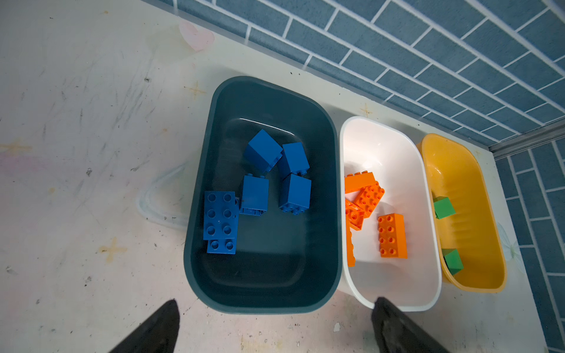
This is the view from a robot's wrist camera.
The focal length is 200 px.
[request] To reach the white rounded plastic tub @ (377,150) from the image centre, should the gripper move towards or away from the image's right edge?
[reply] towards
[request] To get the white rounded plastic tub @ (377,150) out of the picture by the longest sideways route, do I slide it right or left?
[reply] left
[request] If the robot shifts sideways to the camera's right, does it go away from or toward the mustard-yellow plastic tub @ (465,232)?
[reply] toward
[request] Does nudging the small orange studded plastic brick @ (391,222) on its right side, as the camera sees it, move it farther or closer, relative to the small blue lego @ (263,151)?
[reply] closer
